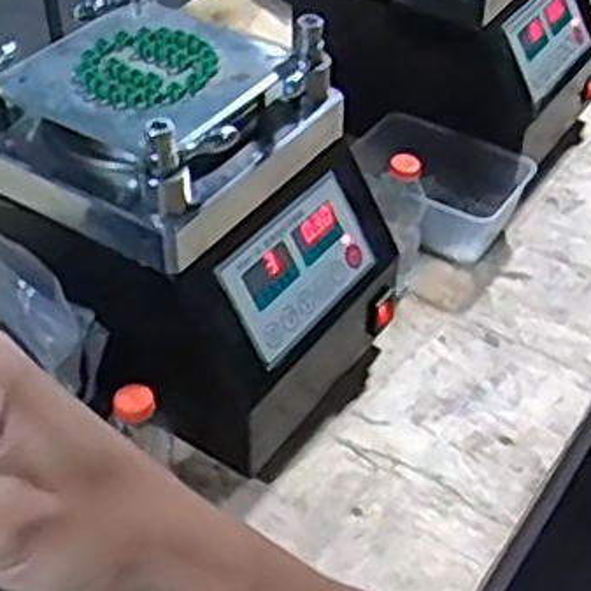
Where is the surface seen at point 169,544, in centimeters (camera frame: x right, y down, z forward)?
(-3.8, 7.5, 30.5)

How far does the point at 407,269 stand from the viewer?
981 millimetres

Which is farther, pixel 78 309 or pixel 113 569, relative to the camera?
pixel 78 309

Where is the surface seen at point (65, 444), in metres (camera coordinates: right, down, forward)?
(-0.067, 0.043, 0.294)

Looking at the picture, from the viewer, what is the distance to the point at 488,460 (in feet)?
2.683

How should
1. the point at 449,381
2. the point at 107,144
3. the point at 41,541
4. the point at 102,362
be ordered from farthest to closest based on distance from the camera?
the point at 449,381, the point at 102,362, the point at 107,144, the point at 41,541

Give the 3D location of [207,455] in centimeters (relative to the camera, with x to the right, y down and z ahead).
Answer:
(-6.9, 12.5, 79.2)

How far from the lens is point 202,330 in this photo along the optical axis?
71.5 cm

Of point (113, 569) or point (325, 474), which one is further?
point (325, 474)

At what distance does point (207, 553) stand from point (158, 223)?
1.248 feet

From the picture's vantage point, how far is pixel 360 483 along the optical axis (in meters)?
0.798

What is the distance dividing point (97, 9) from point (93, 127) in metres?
0.154

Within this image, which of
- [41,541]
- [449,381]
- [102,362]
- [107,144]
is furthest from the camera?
[449,381]

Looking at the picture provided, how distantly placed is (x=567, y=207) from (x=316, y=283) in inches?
15.76

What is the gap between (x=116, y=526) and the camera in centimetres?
29.5

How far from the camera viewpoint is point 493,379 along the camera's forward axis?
2.894ft

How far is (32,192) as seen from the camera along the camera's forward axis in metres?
0.720

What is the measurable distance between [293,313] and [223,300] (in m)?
0.068

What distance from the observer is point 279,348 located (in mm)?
739

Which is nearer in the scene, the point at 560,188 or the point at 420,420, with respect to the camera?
the point at 420,420

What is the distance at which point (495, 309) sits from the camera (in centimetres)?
94.2

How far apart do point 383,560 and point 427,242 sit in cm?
34.3

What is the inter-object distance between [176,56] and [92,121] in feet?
0.283
